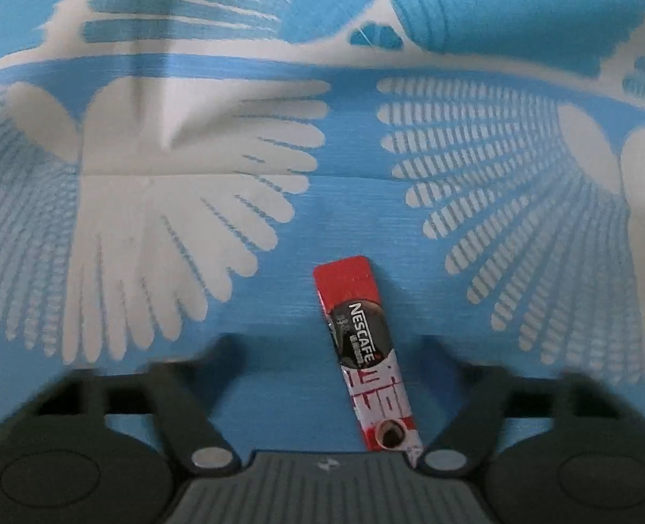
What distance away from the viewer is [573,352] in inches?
6.15

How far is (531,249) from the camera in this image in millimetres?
167

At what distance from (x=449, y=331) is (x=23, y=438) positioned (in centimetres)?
15.3

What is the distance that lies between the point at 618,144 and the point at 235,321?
22.5 centimetres

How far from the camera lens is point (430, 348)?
0.146 metres

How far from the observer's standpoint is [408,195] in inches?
6.80

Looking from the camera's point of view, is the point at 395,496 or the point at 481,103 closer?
the point at 395,496

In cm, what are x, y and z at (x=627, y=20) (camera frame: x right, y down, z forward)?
(15.3, -12.0, 12.7)

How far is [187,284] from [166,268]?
0.51 inches

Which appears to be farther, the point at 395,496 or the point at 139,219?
the point at 139,219

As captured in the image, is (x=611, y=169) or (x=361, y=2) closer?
(x=361, y=2)

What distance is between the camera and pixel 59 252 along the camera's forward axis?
0.172 metres

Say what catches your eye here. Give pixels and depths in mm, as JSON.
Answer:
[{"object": "red Nescafe coffee stick", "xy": [362, 360], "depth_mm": 155}]

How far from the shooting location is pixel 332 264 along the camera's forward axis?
16.7 centimetres

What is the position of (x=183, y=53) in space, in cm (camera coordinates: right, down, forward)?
(-6.7, -9.9, 16.4)

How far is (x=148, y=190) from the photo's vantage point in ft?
0.580

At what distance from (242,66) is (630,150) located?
0.219 m

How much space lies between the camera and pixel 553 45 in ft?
0.497
